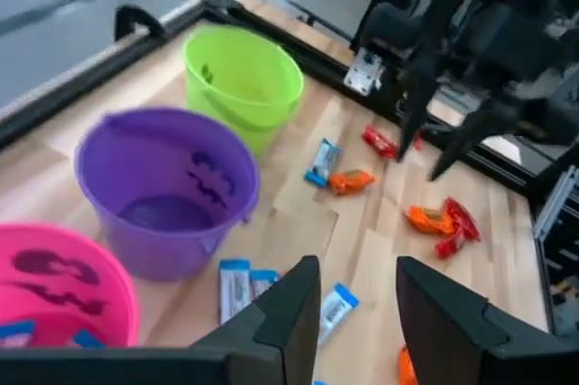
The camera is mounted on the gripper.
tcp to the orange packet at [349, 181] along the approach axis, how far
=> 422 millimetres
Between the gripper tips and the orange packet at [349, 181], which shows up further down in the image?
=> the gripper tips
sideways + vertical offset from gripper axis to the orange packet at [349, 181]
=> right by 22 millimetres, down by 93 millimetres
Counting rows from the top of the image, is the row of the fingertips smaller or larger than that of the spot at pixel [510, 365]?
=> smaller
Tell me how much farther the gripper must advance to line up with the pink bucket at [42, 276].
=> 144 millimetres
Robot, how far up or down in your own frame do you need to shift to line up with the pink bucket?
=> down by 89 millimetres
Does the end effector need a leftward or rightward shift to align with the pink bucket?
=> left
